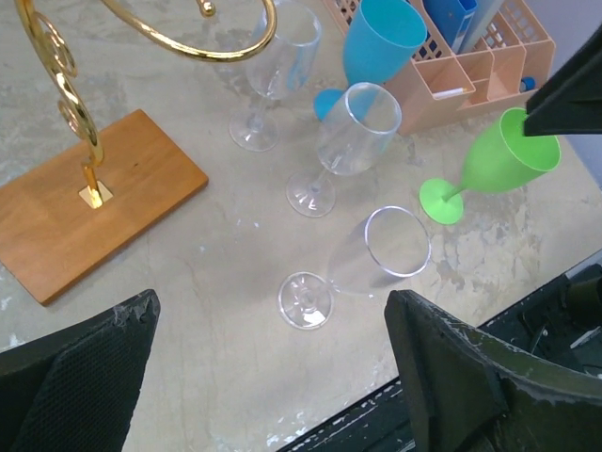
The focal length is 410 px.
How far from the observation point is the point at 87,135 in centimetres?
29.7

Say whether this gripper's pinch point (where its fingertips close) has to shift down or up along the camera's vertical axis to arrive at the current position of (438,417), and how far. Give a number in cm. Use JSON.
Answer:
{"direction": "down", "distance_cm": 2.6}

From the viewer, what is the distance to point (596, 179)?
770mm

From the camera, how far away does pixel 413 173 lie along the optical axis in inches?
23.49

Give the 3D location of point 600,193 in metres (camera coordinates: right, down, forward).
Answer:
(0.538, -0.058, 0.716)

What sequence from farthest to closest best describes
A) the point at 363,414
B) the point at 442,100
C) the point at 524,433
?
1. the point at 442,100
2. the point at 363,414
3. the point at 524,433

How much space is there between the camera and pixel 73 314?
394mm

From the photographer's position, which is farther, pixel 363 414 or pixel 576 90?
pixel 363 414

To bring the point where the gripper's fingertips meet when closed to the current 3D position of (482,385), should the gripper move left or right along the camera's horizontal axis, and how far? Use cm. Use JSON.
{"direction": "right", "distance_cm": 4.5}

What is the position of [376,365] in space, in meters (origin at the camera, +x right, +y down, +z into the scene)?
(0.088, 0.163, 0.469)

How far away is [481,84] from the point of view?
63.8cm

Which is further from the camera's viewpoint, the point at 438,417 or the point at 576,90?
the point at 576,90

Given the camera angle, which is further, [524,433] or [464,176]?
[464,176]

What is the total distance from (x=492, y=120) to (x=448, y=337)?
0.696 metres

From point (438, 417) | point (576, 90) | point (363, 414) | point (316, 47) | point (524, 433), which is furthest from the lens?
point (363, 414)

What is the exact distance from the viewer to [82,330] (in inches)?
4.00

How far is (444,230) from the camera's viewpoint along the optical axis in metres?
0.574

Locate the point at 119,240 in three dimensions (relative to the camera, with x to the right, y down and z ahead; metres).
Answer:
(-0.187, 0.015, 0.415)

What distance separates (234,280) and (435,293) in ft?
0.866

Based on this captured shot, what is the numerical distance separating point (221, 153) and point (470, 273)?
1.230 feet

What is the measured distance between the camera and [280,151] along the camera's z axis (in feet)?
1.770

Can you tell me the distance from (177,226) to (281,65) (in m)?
0.208

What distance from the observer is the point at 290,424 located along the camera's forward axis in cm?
41.7

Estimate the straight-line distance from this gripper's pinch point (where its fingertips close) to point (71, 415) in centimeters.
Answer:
7.4

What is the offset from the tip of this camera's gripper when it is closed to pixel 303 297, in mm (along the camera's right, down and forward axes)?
(10, 57, 325)

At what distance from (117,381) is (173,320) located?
318mm

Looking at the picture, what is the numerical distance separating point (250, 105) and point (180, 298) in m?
0.276
